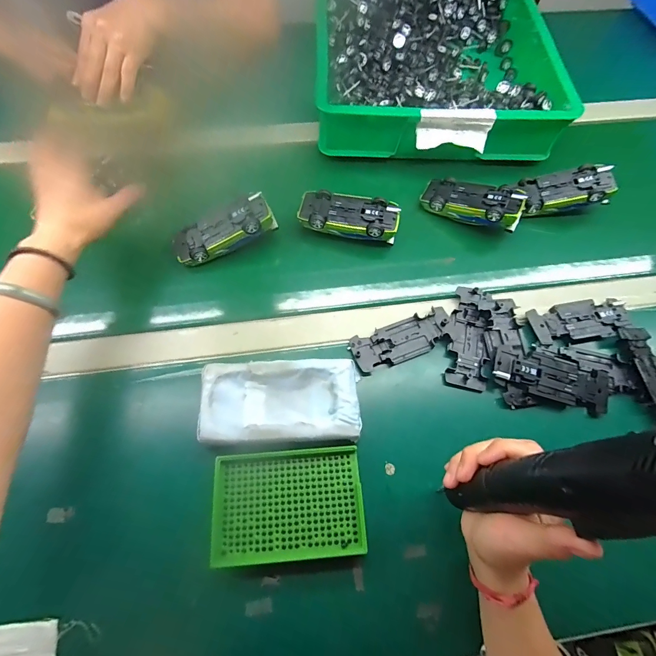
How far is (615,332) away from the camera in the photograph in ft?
1.315

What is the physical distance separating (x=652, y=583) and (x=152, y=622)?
51.6 centimetres

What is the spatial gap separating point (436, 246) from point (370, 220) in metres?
0.123

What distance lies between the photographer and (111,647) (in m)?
0.291

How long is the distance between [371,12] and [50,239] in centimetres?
65.9

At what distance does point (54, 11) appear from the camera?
0.603 meters

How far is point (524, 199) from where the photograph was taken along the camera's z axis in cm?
44.2

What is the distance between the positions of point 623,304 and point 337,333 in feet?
1.166

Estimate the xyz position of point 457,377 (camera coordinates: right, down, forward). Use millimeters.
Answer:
(147, 56, 383)

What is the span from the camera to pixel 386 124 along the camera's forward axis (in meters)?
0.475

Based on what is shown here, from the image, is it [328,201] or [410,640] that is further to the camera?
[328,201]

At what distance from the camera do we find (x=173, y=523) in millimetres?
346

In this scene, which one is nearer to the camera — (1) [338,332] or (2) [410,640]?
(2) [410,640]

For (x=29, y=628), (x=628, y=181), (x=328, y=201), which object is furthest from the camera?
(x=628, y=181)

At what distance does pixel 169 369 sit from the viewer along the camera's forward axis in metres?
0.385

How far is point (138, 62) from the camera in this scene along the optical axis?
0.468 metres

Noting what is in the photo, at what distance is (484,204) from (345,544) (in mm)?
432

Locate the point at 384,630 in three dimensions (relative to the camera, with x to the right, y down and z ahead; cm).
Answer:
(4.9, 26.1, 29.2)

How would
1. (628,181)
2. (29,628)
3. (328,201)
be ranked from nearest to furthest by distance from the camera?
(29,628) → (328,201) → (628,181)

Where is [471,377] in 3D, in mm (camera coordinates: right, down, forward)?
(162, 55, 381)

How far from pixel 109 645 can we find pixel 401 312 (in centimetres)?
42.2

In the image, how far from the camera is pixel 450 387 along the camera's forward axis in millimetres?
385

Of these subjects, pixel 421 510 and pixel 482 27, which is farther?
pixel 482 27
